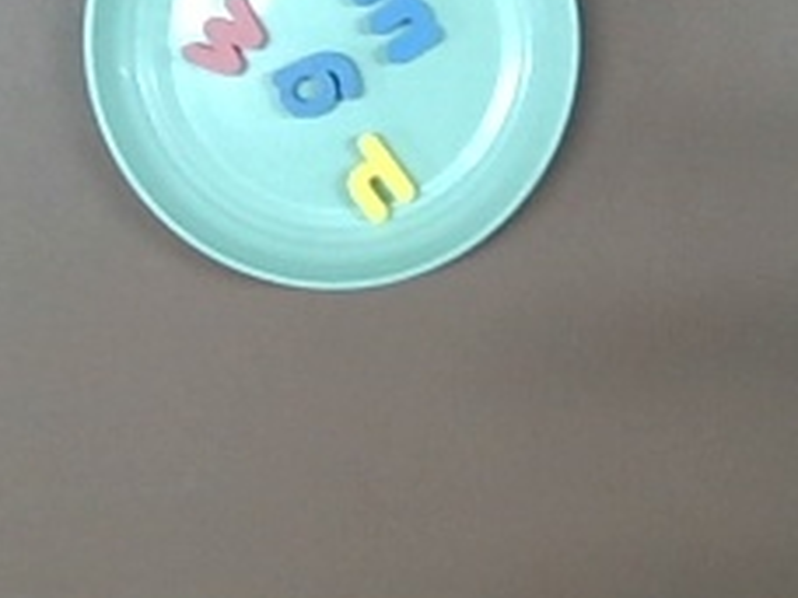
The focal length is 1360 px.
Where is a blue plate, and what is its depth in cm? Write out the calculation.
Position in the image: (330, 1)
Endpoints: (85, 41), (579, 41)
Apparent size = 579 - 85 = 494 px
True size ≈ 19.9 cm
Depth = focal length · true size / apparent size = 1360 · 19.9 / 494 = 54.8 cm
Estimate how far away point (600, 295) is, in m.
0.591
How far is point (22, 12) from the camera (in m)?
0.567
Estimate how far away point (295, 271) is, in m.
0.564
